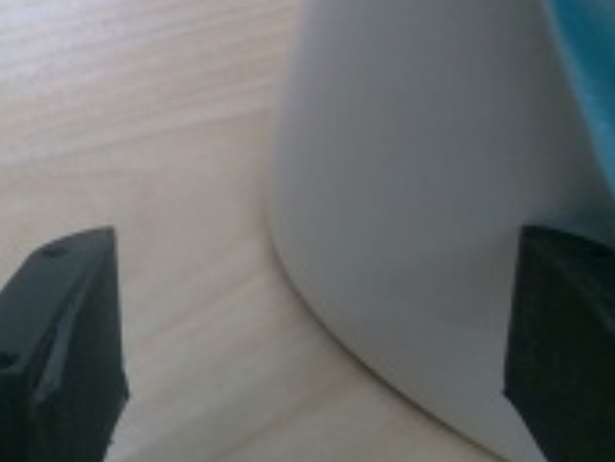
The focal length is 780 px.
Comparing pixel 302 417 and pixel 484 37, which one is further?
pixel 302 417

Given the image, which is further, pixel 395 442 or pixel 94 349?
pixel 395 442

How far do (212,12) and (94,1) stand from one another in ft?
0.107

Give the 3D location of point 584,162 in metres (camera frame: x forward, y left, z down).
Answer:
(0.095, -0.033, -0.008)

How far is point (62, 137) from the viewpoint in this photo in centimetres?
18.6

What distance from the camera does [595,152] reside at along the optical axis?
0.092 m

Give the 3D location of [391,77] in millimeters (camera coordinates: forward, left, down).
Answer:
(107, -11, -21)

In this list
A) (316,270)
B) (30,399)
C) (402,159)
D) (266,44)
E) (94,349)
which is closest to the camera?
(30,399)

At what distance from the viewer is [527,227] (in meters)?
0.106

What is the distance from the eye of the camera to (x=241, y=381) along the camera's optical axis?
169 mm

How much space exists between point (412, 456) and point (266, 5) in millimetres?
131

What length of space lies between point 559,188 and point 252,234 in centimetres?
10.1

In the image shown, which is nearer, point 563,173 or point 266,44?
point 563,173

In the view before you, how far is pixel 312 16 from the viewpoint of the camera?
5.22 inches

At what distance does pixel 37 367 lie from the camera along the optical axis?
7.4cm

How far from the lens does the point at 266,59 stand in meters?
0.215

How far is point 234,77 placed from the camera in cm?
20.9

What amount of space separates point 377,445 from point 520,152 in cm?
8.9

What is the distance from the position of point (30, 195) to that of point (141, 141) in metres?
0.031

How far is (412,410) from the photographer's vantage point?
0.173 m

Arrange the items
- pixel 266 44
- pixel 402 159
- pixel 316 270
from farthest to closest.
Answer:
pixel 266 44, pixel 316 270, pixel 402 159

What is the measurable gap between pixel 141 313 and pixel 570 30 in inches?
4.53

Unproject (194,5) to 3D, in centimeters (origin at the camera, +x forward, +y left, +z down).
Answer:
(21.7, 3.2, -6.3)
